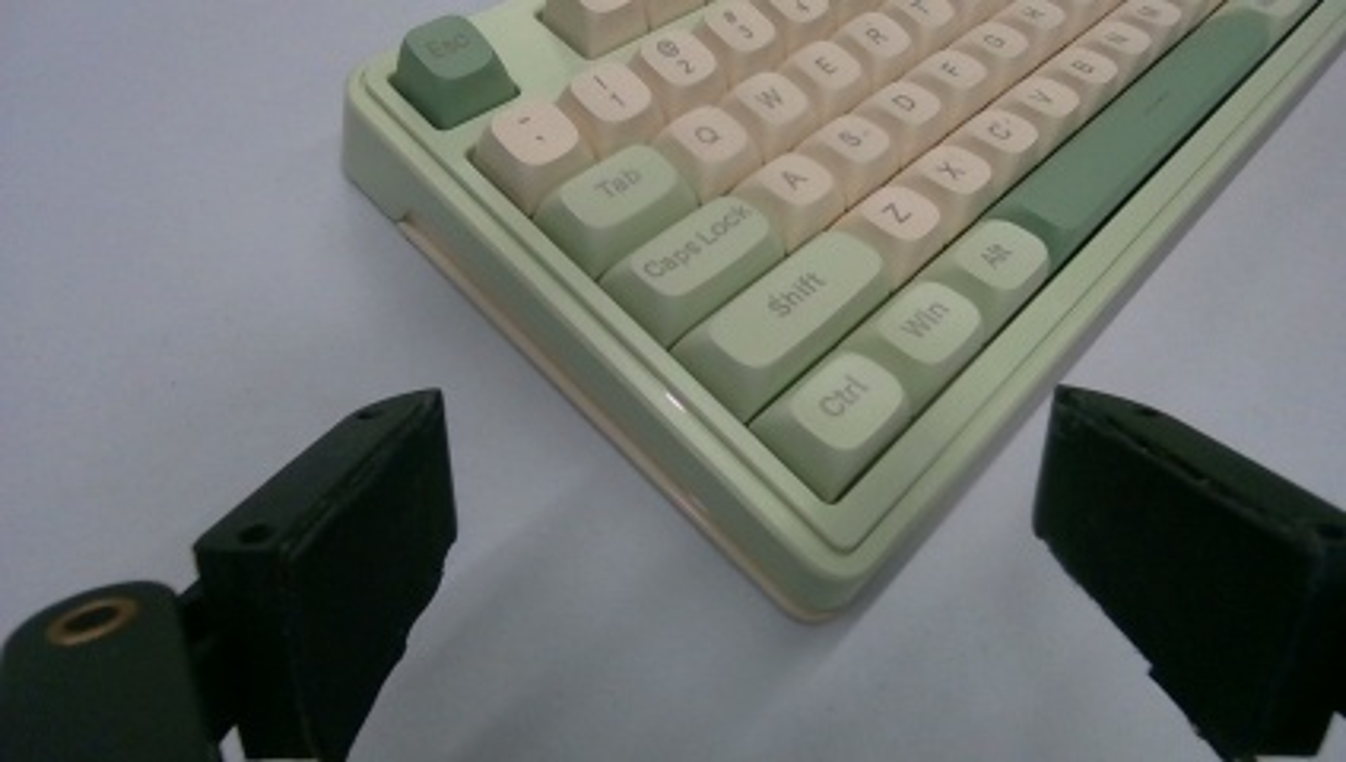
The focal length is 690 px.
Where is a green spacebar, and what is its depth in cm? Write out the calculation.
Location: (1071, 192)
Edge pixels: (1113, 103), (1166, 157)
Apparent size = √((1166 − 1113)² + (157 − 103)²) = 76 px
Real size ≈ 1.7 cm
Distance from the camera = focal length × real size ÷ apparent size = 690 × 1.7 ÷ 76 = 15.4 cm
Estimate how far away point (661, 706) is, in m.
0.11
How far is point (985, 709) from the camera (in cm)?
11.3
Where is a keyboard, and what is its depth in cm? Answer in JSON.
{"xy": [801, 214], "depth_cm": 13.1}
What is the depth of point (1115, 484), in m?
0.08
